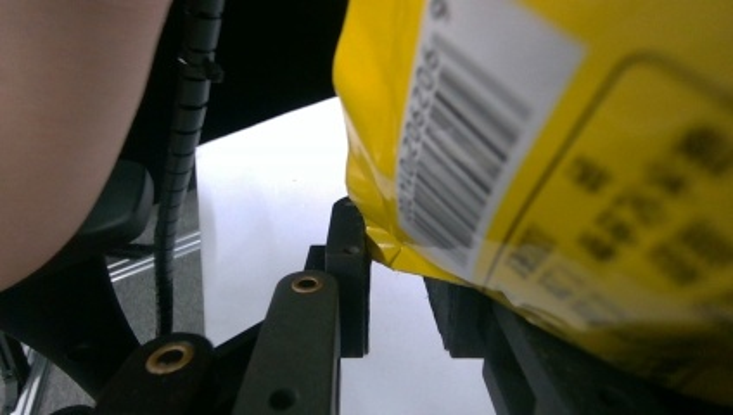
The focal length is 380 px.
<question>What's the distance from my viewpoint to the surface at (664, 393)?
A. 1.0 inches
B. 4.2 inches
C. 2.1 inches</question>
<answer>C</answer>
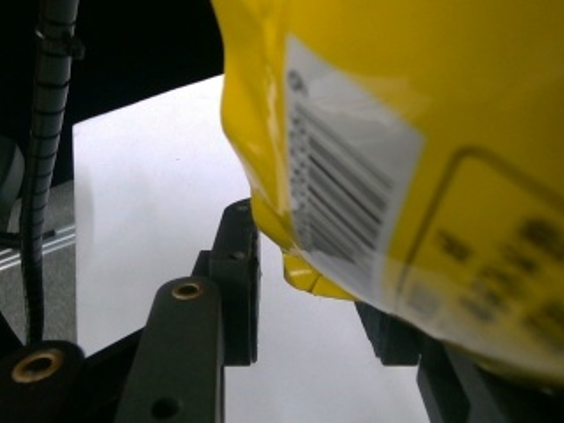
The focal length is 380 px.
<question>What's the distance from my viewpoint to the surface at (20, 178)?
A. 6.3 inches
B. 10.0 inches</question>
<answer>B</answer>
